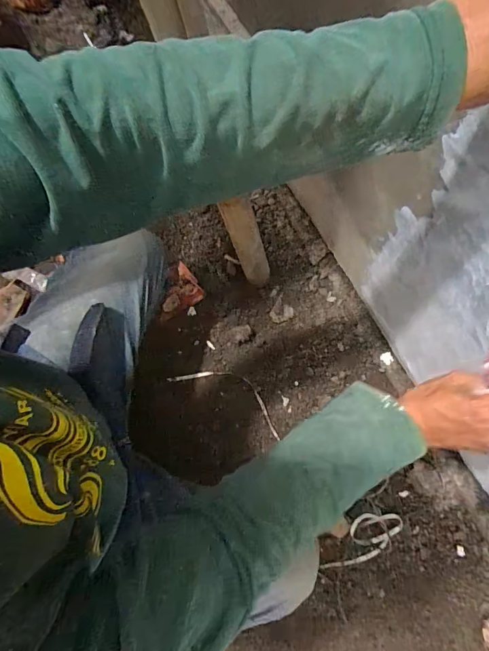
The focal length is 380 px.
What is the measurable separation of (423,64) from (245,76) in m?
0.110

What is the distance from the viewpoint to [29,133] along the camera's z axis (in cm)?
22.0

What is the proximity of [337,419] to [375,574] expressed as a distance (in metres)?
0.530

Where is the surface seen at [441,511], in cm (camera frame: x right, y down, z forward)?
(39.2, 37.2, 75.6)

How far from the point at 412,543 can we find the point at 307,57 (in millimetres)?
850

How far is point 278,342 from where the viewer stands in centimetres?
86.4

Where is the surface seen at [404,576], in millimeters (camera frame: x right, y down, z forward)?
(315, 495, 746)

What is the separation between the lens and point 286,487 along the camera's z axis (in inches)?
15.12

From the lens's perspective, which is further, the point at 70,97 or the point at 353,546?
the point at 353,546

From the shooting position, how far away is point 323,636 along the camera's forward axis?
72.5cm

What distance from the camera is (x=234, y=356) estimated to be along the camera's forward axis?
2.814 feet

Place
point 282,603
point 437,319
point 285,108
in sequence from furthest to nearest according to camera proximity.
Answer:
point 437,319 → point 282,603 → point 285,108

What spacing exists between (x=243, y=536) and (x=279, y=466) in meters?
0.078

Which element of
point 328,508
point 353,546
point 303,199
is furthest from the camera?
point 303,199

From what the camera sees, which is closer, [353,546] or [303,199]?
[353,546]

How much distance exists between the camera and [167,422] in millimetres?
806

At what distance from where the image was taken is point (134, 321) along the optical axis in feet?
2.072

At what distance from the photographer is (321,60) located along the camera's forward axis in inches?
9.12

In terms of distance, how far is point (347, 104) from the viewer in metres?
0.245

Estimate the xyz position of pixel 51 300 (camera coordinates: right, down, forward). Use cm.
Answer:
(-29.5, -3.8, 58.2)

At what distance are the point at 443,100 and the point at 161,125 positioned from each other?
0.185 m

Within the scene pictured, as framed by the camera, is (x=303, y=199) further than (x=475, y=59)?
Yes

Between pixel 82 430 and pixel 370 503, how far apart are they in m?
0.618
